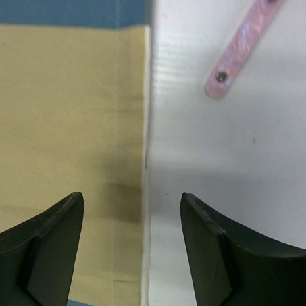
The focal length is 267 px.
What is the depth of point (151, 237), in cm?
18.6
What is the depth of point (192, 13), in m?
0.152
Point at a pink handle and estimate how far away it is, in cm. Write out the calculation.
Pixel: (245, 44)
Edge pixels: (231, 39), (252, 51)
Span in the image = sqrt((252 - 231)^2 + (51 - 39)^2) = 24 px
True span ≈ 1.4 cm
Distance = focal length * true span / span in the image = 267 * 1.4 / 24 = 15.6 cm
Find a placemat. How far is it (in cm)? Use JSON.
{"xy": [19, 115], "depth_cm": 18.0}
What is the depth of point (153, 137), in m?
0.170
